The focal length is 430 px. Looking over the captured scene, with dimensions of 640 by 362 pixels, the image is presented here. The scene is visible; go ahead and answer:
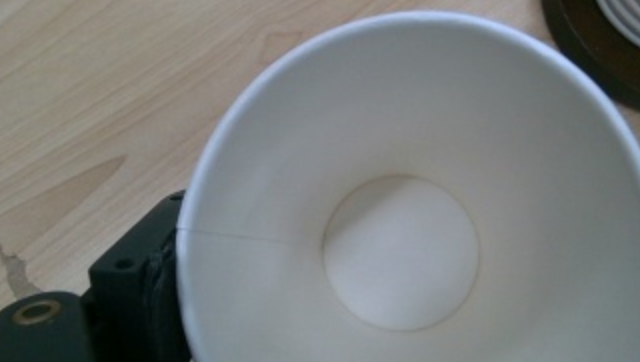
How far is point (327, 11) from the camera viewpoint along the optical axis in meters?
0.181

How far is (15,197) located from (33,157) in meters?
0.016

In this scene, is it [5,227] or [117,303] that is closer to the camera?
[117,303]

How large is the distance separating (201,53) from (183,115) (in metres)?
0.027

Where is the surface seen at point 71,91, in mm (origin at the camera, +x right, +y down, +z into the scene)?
(-96, -34, 172)

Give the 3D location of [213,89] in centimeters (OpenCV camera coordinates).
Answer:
(-4.1, -3.6, 17.2)

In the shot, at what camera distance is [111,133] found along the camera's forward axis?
0.168 meters

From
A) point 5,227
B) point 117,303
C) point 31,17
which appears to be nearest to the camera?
point 117,303

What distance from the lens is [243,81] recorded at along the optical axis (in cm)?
17.3

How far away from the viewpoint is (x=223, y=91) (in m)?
0.172

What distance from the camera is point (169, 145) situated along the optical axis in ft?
0.547

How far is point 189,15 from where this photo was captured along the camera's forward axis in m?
0.180

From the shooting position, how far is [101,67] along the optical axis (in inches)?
6.86

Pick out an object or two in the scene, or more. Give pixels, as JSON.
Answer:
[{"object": "cup", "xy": [417, 243]}]

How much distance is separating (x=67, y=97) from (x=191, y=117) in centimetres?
4.8

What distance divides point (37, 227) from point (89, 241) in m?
0.020

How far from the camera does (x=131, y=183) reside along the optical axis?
0.163m

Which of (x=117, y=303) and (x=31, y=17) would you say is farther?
(x=31, y=17)
